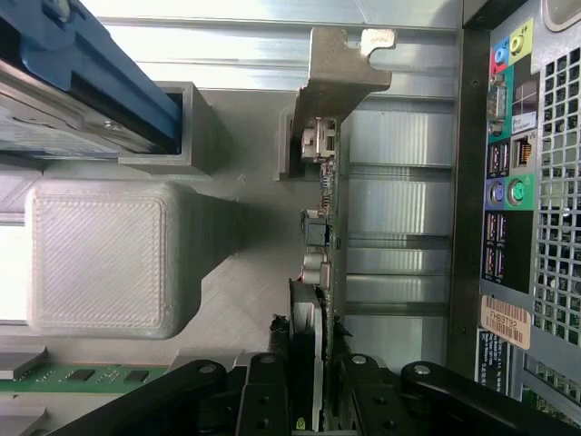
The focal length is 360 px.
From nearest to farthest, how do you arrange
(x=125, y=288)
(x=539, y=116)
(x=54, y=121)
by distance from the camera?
(x=125, y=288) < (x=54, y=121) < (x=539, y=116)

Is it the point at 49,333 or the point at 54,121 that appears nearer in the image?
the point at 49,333

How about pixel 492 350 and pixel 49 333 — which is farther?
pixel 492 350

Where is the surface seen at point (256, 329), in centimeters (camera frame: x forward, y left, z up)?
(20.2, 1.9, -6.0)

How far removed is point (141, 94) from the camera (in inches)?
4.76

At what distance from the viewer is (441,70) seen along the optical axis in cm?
20.5

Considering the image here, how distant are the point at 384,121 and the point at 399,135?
0.040 feet

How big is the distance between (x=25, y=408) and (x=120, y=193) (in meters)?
0.21

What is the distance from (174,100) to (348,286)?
0.14 m

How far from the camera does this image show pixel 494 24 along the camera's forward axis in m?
0.18

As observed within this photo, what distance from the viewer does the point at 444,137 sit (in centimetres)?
20.6

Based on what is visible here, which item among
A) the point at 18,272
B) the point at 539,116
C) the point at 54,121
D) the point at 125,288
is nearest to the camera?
the point at 125,288

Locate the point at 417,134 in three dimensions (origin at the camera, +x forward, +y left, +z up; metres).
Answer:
(0.206, -0.074, 0.050)

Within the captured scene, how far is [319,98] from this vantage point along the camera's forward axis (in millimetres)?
97

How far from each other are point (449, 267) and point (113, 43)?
0.19 m

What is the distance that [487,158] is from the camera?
188 millimetres

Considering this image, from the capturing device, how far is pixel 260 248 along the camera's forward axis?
0.20 m

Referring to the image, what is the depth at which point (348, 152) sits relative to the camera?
205 mm

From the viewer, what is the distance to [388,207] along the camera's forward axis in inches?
8.15

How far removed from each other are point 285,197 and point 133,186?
14.2 cm

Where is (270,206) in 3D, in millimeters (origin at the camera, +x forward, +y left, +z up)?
(200, 11, 9)

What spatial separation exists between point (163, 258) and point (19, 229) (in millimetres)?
172

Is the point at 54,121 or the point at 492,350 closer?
the point at 54,121
